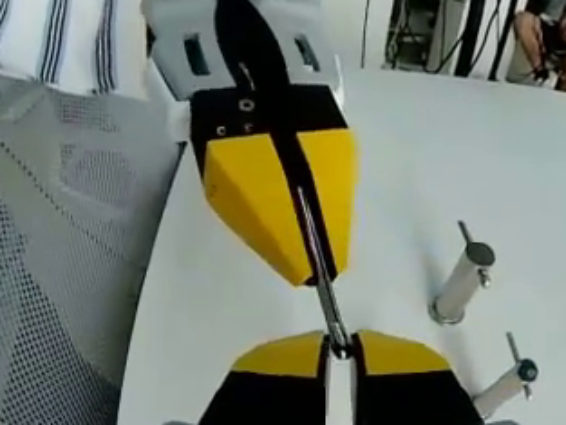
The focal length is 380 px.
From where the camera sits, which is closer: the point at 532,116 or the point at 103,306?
the point at 103,306

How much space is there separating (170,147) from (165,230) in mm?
102

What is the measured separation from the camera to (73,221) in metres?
0.259

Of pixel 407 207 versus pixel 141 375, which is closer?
pixel 141 375

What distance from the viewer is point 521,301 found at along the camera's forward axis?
244 mm

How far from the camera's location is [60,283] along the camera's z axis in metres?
0.232

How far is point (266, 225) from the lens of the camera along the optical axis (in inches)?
4.26

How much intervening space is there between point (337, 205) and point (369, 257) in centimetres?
17.3

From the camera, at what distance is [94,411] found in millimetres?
208

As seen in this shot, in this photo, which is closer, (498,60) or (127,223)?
(127,223)

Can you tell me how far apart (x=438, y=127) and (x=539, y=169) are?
132 millimetres

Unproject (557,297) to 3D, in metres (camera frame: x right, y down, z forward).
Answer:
(0.213, 0.075, 0.242)

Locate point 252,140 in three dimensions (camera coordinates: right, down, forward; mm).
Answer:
(-9, -22, 115)

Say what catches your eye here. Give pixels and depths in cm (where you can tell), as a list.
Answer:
- thin cotter pin (326,297)
- silvery metal pin (460,283): 20.8 cm

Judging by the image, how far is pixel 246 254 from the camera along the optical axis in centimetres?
28.0

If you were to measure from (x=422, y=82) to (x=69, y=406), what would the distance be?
556 mm

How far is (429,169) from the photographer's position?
14.03 inches

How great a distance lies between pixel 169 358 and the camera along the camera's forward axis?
0.217 metres
